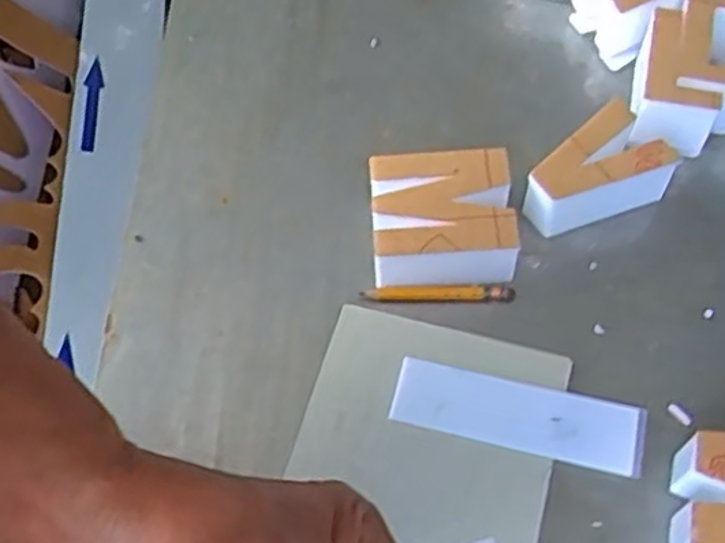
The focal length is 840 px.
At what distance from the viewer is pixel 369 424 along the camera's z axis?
1.548 feet

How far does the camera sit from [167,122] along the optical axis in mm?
584

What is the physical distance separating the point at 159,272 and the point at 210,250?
3.5 centimetres

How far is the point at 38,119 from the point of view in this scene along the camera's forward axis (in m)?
1.499

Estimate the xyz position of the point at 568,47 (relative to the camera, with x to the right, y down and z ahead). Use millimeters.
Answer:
(151, -165, 617)

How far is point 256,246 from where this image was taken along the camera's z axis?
0.538m

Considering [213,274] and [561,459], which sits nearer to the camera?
[561,459]

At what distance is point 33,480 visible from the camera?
0.251 metres

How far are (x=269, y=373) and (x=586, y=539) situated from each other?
0.198 metres

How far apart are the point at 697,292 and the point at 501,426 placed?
15.4cm

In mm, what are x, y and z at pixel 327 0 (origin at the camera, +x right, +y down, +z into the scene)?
(-27, -206, 641)

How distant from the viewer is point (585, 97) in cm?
58.3

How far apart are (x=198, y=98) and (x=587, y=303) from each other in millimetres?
302

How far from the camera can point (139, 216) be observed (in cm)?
55.1

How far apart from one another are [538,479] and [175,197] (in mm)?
291

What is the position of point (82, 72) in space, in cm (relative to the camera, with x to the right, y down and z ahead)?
(-51.5, -36.5, 155.2)

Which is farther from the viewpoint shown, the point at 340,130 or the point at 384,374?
the point at 340,130

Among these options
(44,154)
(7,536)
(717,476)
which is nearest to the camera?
(7,536)

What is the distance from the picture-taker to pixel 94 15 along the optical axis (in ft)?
5.778

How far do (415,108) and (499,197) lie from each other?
124 millimetres

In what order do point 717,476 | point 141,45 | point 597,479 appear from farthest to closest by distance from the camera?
1. point 141,45
2. point 597,479
3. point 717,476

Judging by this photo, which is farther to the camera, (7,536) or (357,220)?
(357,220)

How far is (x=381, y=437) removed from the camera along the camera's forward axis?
468mm
